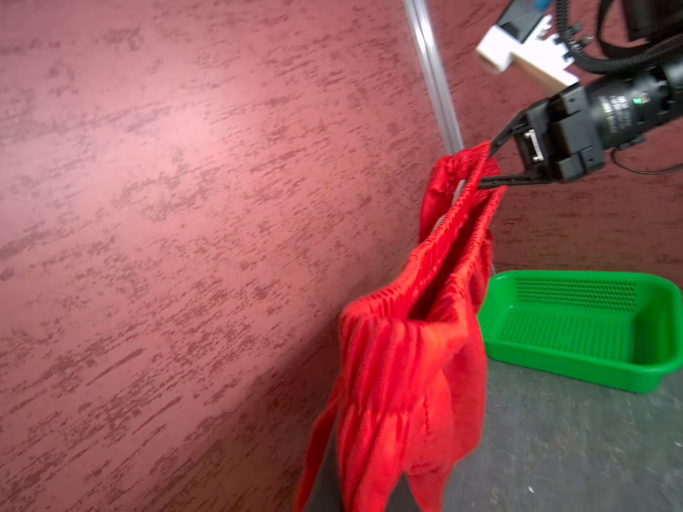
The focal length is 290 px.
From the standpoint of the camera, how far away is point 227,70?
45.5cm

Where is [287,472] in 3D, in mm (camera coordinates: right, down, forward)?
(-100, 379, 551)

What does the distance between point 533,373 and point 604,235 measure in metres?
0.349

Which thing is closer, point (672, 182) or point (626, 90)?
point (626, 90)

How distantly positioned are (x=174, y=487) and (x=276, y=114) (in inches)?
22.32

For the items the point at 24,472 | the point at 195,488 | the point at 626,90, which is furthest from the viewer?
the point at 195,488

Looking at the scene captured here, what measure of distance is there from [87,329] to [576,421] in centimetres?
78.8

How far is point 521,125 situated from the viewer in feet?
0.802

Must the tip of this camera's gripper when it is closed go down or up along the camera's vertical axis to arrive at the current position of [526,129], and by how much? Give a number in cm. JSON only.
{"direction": "up", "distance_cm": 15.4}

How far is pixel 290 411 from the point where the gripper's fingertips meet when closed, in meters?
0.511

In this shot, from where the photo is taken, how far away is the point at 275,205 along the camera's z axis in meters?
0.506

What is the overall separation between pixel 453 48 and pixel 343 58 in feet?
1.025

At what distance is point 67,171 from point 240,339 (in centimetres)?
30.0

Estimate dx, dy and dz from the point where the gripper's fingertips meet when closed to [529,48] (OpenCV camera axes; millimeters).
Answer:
(150, -210, 132)

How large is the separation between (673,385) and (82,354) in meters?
0.931

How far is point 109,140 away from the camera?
1.248ft

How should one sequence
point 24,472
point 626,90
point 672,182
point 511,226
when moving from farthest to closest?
point 511,226
point 672,182
point 24,472
point 626,90

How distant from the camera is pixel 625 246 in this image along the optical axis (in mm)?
618

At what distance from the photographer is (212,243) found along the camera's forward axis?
1.485 ft

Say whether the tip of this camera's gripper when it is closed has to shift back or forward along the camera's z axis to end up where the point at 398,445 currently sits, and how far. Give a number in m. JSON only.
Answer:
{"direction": "back", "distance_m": 0.042}

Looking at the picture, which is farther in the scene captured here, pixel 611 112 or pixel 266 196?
pixel 266 196

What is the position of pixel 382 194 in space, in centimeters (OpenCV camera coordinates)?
(9.5, -13.2, 65.3)

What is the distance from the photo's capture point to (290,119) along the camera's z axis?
51.6 cm

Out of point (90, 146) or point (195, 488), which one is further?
point (195, 488)

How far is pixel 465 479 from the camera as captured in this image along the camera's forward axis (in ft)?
1.698

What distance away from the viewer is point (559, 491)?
0.442 meters

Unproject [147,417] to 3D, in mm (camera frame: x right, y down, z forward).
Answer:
(-267, 211, 421)
